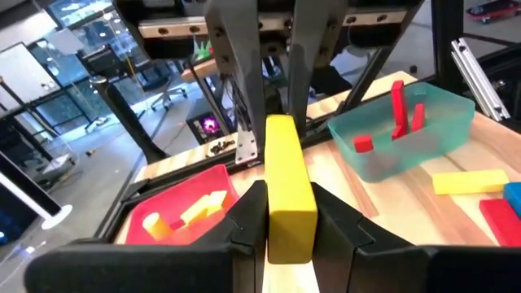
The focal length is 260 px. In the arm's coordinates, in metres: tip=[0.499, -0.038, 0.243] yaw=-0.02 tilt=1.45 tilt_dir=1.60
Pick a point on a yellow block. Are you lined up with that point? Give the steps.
Yellow block: at (294, 214)
Spot straight below the gripper: (287, 195)
Gap right in the picture ≈ 0.005 m
Gap up in the picture ≈ -0.026 m
Picture right, in the arm's axes = (cos(yaw), sin(yaw)) = (cos(-0.02), sin(-0.02)) = (1.000, -0.020)
Picture up, in the arm's axes = (-sin(yaw), cos(yaw)) = (0.020, 1.000)
Move = gap right × picture right + gap up × picture up = 0.005 × (1.000, -0.020) + (-0.026) × (0.020, 1.000) = (0.004, -0.026) m
Goal = tip + move = (0.499, -0.038) + (0.004, -0.026) = (0.503, -0.064) m
Distance to move = √(0.004² + (-0.026)²) = 0.026 m
Lined up (within 0.02 m)? 0.026 ≥ 0.02, so no
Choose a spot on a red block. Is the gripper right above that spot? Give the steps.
Red block: at (503, 220)
Spot straight below the gripper: (287, 195)
Gap right in the picture ≈ 0.175 m
Gap up in the picture ≈ 0.121 m (as if seen from straight overhead; perspective puts the point's pixel below the landing spot)
Picture right, in the arm's axes = (cos(yaw), sin(yaw)) = (cos(-0.02), sin(-0.02)) = (1.000, -0.020)
Picture up, in the arm's axes = (-sin(yaw), cos(yaw)) = (0.020, 1.000)
Move = gap right × picture right + gap up × picture up = 0.175 × (1.000, -0.020) + 0.121 × (0.020, 1.000) = (0.177, 0.117) m
Goal = tip + move = (0.499, -0.038) + (0.177, 0.117) = (0.676, 0.079) m
Distance to move = √(0.177² + 0.117²) = 0.212 m
Lined up (within 0.02 m)? 0.212 ≥ 0.02, so no
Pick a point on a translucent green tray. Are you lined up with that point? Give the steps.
Translucent green tray: at (399, 155)
Spot straight below the gripper: (287, 195)
Gap right in the picture ≈ 0.125 m
Gap up in the picture ≈ 0.243 m
Picture right, in the arm's axes = (cos(yaw), sin(yaw)) = (cos(-0.02), sin(-0.02)) = (1.000, -0.020)
Picture up, in the arm's axes = (-sin(yaw), cos(yaw)) = (0.020, 1.000)
Move = gap right × picture right + gap up × picture up = 0.125 × (1.000, -0.020) + 0.243 × (0.020, 1.000) = (0.130, 0.240) m
Goal = tip + move = (0.499, -0.038) + (0.130, 0.240) = (0.629, 0.202) m
Distance to move = √(0.130² + 0.240²) = 0.273 m
Lined up (within 0.02 m)? 0.273 ≥ 0.02, so no
